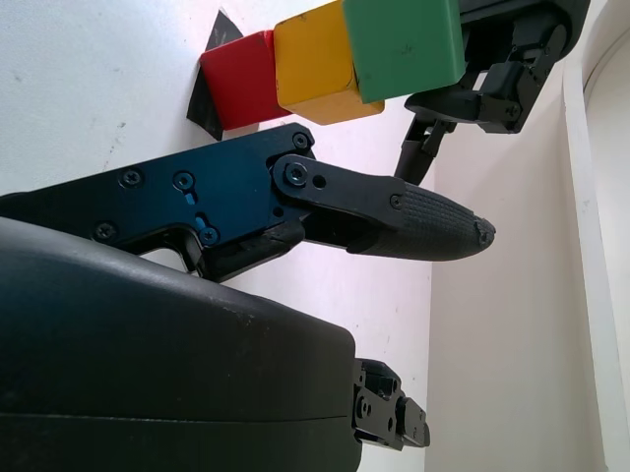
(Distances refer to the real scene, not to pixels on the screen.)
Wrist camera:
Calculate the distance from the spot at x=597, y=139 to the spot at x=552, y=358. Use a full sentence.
The direct distance between the spot at x=597, y=139 and the spot at x=552, y=358 works out to 35.8 cm.
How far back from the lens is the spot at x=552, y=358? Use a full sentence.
Looking through the camera, the spot at x=552, y=358 is about 49.5 cm away.
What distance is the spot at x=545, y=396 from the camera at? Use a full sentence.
Looking through the camera, the spot at x=545, y=396 is about 48.3 cm away.
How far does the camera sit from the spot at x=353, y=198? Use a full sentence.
The range from the camera to the spot at x=353, y=198 is 9.1 cm.
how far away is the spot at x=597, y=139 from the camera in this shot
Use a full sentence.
The estimated depth of the spot at x=597, y=139 from the camera is 60.5 cm.
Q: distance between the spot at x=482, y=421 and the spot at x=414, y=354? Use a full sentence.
The spot at x=482, y=421 and the spot at x=414, y=354 sit about 12.4 cm from each other.
